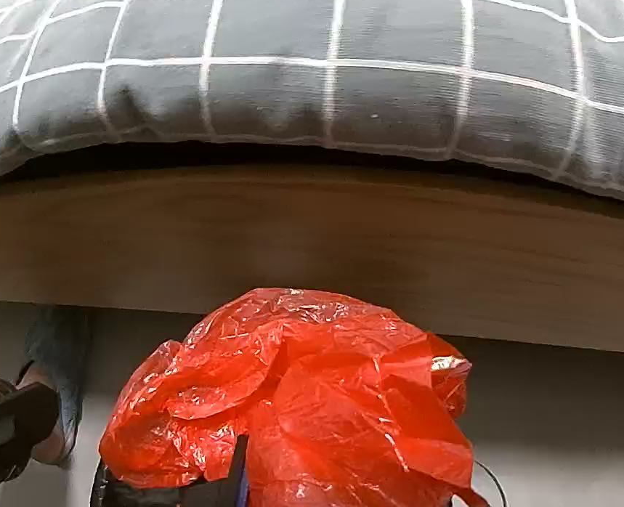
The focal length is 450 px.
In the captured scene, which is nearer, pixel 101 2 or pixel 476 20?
pixel 476 20

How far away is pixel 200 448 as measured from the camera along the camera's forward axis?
11.0 cm

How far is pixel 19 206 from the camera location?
0.262m

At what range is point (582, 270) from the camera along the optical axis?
24.3 cm

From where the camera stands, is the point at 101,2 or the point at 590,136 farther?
the point at 101,2

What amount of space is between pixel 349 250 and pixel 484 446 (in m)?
0.398

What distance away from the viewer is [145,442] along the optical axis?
11.2 cm

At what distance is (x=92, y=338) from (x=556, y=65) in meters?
0.705

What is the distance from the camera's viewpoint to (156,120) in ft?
0.586

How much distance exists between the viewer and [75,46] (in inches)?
6.78

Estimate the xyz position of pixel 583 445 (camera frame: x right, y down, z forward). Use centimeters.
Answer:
(38.2, 24.3, 49.4)

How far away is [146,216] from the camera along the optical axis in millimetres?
264

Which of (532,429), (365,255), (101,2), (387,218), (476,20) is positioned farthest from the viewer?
(532,429)

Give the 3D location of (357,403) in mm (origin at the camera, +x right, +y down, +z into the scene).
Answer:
(9, 31, 88)

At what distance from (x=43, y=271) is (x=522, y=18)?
0.383 metres

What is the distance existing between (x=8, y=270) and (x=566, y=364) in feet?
2.285

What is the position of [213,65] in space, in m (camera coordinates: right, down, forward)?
(-0.037, -0.077, 0.165)

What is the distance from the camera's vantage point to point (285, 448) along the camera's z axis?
0.088m

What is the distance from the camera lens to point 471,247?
9.76 inches

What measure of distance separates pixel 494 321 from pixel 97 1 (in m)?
0.326

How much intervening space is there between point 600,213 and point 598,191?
0.111 ft

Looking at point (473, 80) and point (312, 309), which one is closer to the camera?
point (312, 309)

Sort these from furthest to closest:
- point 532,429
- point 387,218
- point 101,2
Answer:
1. point 532,429
2. point 387,218
3. point 101,2
